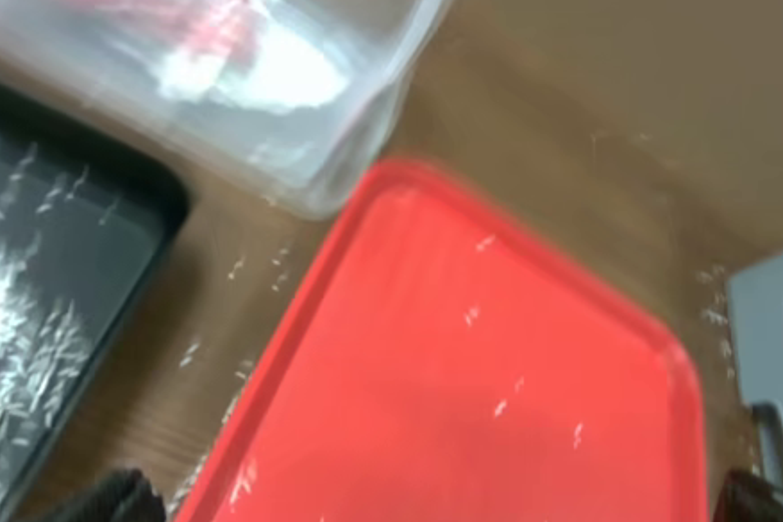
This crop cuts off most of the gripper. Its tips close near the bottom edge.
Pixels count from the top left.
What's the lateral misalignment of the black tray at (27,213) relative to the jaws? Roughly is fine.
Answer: Left 19 centimeters.
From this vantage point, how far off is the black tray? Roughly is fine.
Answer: 26 centimeters.
